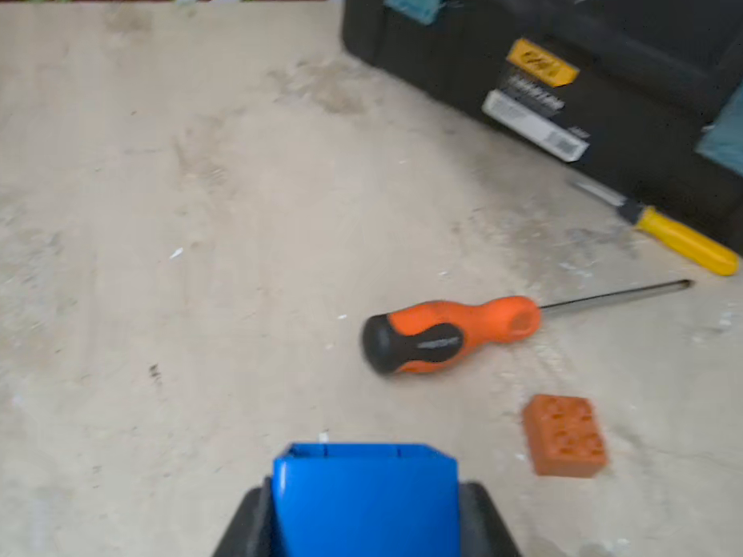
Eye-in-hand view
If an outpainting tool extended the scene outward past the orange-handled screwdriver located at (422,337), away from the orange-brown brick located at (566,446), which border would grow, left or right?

left

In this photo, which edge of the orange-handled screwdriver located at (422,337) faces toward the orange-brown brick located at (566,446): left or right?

right

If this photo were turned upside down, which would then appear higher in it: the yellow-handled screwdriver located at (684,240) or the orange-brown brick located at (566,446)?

the orange-brown brick

